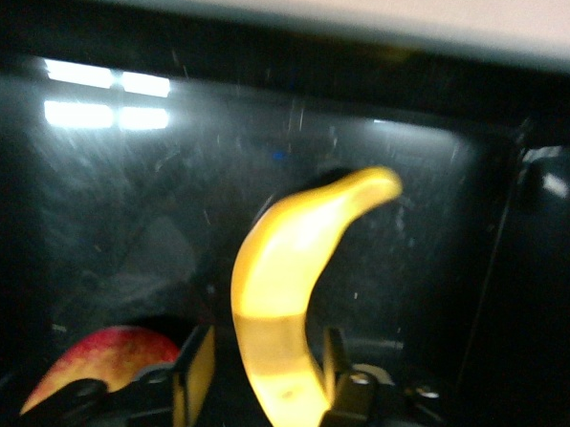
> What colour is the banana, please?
The banana is yellow.
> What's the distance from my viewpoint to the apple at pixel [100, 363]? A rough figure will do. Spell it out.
Sixteen centimetres.
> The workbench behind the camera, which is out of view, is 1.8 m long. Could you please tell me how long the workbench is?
1.8 m long
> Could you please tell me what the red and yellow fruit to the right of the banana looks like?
The red and yellow fruit is actually to the left of the banana, and it looks rounded like an apple.
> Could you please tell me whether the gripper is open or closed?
The gripper is open, with its fingers apart.
